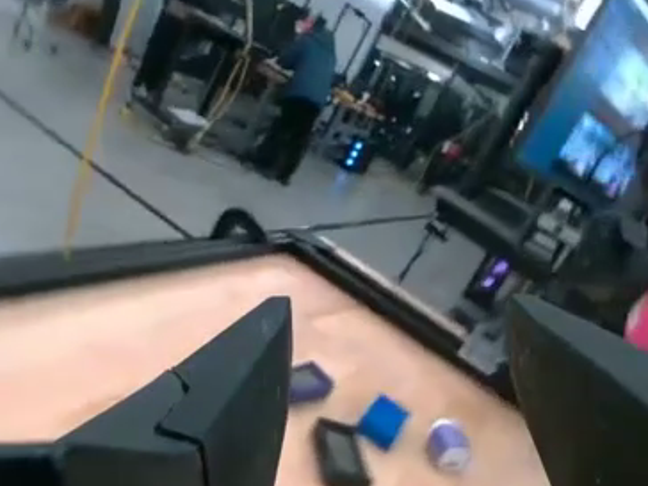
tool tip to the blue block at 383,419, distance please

0.434 meters

